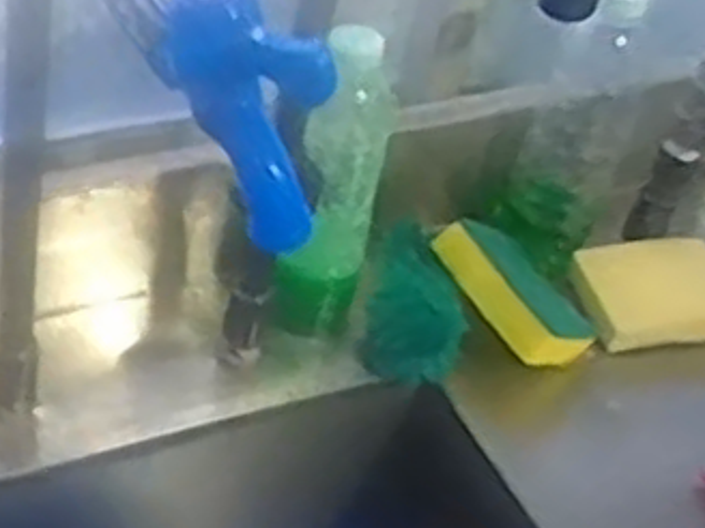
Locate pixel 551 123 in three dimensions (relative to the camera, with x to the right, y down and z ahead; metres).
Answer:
(0.127, -0.091, 0.868)

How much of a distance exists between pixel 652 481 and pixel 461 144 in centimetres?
25.0

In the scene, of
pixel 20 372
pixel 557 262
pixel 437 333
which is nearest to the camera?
pixel 20 372

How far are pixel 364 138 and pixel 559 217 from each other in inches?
7.84

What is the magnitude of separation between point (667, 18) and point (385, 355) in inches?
17.67

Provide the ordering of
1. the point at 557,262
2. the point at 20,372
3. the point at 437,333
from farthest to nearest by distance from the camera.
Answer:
1. the point at 557,262
2. the point at 437,333
3. the point at 20,372

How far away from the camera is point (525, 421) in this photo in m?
0.813

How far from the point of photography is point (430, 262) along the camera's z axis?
0.847 m

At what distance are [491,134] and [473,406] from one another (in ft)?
0.610

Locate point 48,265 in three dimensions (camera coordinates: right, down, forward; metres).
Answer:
(-0.220, 0.000, 0.920)

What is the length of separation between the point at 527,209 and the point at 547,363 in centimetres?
11.4

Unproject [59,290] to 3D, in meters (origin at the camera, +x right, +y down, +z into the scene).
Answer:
(-0.213, 0.019, 0.923)

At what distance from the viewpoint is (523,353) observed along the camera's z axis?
2.653ft

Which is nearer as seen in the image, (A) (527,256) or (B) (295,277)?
(B) (295,277)

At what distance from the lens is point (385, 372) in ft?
2.671

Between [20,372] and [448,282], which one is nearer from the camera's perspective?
[20,372]

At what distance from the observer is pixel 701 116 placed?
85.3 centimetres

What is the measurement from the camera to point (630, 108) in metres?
0.862

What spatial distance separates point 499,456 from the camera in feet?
2.573

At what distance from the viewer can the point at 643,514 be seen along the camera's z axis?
78.7cm

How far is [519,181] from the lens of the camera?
882 mm

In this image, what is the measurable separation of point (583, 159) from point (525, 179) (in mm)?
38
